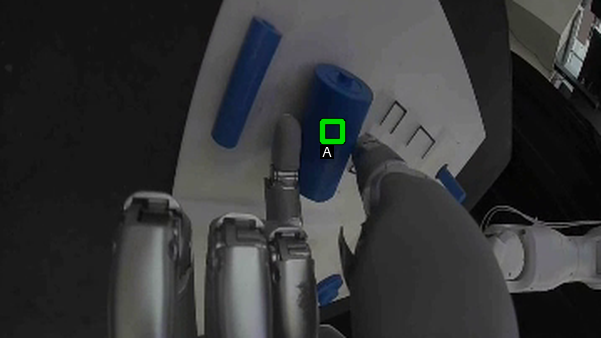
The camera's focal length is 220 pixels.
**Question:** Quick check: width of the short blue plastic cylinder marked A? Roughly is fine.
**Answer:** Approx. 3 cm

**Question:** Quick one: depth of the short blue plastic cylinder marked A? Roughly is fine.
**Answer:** Approx. 11 cm

